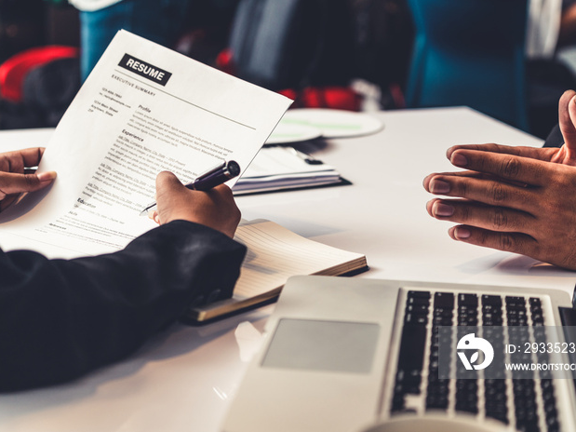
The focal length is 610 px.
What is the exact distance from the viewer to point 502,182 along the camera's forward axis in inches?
27.9

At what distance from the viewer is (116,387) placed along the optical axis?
0.48 meters

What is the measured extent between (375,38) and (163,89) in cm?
237

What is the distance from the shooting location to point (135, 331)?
1.67ft

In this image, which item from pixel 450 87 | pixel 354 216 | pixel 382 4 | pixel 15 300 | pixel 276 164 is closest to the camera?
pixel 15 300

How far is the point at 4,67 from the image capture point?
10.3 feet

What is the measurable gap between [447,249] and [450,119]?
74 cm

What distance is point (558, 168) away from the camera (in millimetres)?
686

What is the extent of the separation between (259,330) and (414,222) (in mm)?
352

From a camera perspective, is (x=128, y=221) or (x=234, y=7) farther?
(x=234, y=7)

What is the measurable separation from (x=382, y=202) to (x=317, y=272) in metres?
0.32

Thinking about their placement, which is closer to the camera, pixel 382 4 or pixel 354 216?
pixel 354 216

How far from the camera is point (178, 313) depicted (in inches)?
21.1

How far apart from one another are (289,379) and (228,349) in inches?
4.2

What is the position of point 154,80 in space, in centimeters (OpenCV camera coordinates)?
(-17, -17, 77)

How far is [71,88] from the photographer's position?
8.77ft

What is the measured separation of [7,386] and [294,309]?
236mm

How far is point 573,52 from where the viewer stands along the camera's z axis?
2920mm

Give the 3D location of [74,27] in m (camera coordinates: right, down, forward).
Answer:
(-1.30, -1.15, 3.71)

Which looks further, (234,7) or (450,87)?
(234,7)

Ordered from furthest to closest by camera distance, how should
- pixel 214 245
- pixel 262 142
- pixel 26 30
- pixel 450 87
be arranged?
pixel 26 30 > pixel 450 87 > pixel 262 142 > pixel 214 245

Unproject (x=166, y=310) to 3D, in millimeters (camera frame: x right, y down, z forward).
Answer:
(-104, 81, 522)

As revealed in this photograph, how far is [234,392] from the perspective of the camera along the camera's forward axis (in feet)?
1.54
